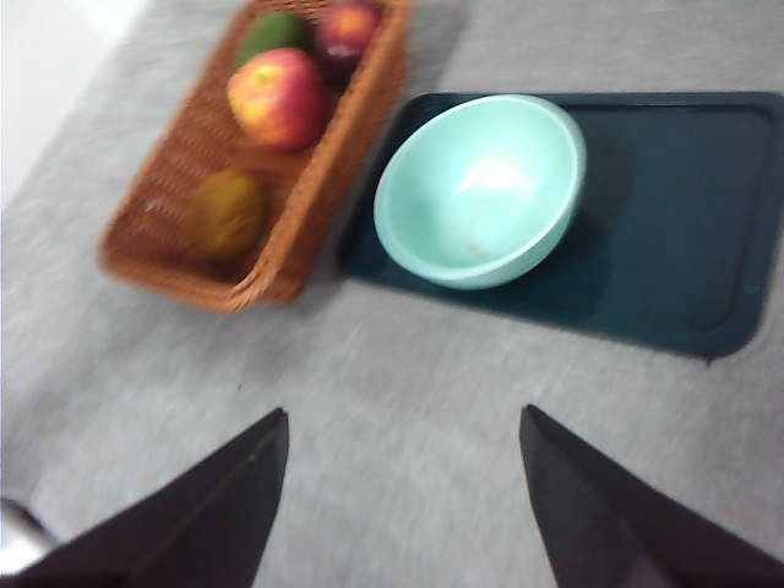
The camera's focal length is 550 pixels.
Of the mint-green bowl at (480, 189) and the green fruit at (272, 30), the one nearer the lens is the mint-green bowl.
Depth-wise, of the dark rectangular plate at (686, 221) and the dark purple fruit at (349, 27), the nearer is the dark rectangular plate.
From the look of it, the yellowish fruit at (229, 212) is four hundred twenty-eight millimetres from the camera.
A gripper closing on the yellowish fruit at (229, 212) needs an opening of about sixty-five millimetres.
